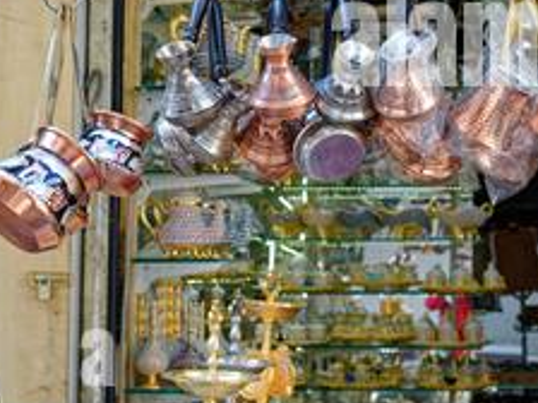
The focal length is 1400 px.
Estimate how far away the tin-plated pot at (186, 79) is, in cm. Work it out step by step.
Edges: (187, 40), (187, 130)
Physical size ≈ 17.4 cm
Size in the image = 130 - 40 = 90 px
Depth = focal length · physical size / size in the image = 1400 · 17.4 / 90 = 270.7 cm
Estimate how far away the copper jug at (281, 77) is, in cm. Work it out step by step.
Edges: (283, 33), (283, 119)
Physical size ≈ 16.2 cm
Size in the image = 119 - 33 = 86 px
Depth = focal length · physical size / size in the image = 1400 · 16.2 / 86 = 263.7 cm
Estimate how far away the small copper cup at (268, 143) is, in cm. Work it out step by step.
Edges: (264, 115), (264, 181)
Physical size ≈ 13.0 cm
Size in the image = 181 - 115 = 66 px
Depth = focal length · physical size / size in the image = 1400 · 13.0 / 66 = 275.8 cm
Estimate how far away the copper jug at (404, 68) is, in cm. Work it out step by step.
Edges: (407, 28), (407, 119)
Physical size ≈ 17.5 cm
Size in the image = 119 - 28 = 91 px
Depth = focal length · physical size / size in the image = 1400 · 17.5 / 91 = 269.2 cm
